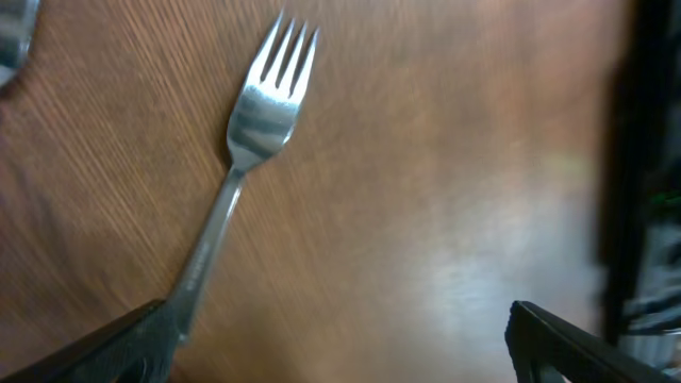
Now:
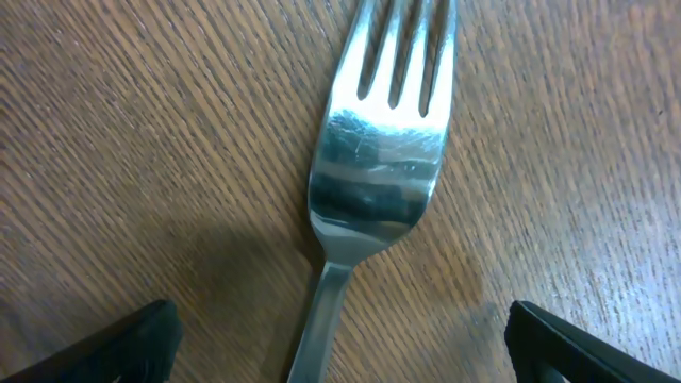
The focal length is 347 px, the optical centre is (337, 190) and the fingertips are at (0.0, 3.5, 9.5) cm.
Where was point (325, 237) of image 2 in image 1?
[233, 151]
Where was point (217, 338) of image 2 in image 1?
[158, 208]
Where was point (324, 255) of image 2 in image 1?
[231, 161]
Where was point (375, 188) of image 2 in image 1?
[262, 130]
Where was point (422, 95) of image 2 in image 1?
[291, 86]
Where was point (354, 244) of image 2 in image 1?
[248, 157]
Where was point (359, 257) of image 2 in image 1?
[250, 166]
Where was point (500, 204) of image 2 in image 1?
[330, 153]
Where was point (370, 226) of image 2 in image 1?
[258, 149]
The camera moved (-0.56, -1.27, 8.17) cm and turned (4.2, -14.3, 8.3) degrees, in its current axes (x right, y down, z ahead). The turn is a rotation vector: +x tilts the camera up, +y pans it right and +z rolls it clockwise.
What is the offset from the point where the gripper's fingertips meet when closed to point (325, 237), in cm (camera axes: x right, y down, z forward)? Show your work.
In image 1: (233, 151)
Lens distortion: small
Corrected for the turn = (233, 151) rotated by (-4.2, 14.3, -8.3) degrees = (320, 186)
Disparity in y = 186 - 237 = -51 px
Pixels from centre = 186 - 190 = -4 px
Depth = (focal length * move down - pixels from centre * move ahead) / disparity = (347 * (-1.27) - (-4) * 8.17) / (-51) = (-440.69 - (-32.68)) / (-51) = -408.01 / (-51) = 8.0 cm
Right of the camera = (x - centre x) * depth / focal length = (325 - 337) * 8.0 / 347 = -0.3 cm
Down from the camera = (y - centre y) * depth / focal length = (237 - 190) * 8.0 / 347 = 1.1 cm
From the fingertips = (right, down, depth) - fingertips = (-0.3, 1.1, 8.0) - (0.0, 3.5, 9.5) = (-0.3, -2.4, -1.5) cm
Is that point where the fingertips would close? no
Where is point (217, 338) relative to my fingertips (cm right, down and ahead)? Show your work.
In image 1: (158, 208)
Lens distortion: small
Corrected for the turn = (158, 208) rotated by (-4.2, 14.3, -8.3) degrees = (261, 249)
Disparity in y = 249 - 338 = -89 px
Pixels from centre = 249 - 190 = 59 px
Depth = (focal length * move down - pixels from centre * move ahead) / disparity = (347 * (-1.27) - 59 * 8.17) / (-89) = (-440.69 - 482.03) / (-89) = -922.72 / (-89) = 10.4 cm
Right of the camera = (x - centre x) * depth / focal length = (217 - 337) * 10.4 / 347 = -3.6 cm
Down from the camera = (y - centre y) * depth / focal length = (338 - 190) * 10.4 / 347 = 4.4 cm
From the fingertips = (right, down, depth) - fingertips = (-3.6, 4.4, 10.4) - (0.0, 3.5, 9.5) = (-3.6, 0.9, 0.9) cm
Is that point where the fingertips would close? maybe
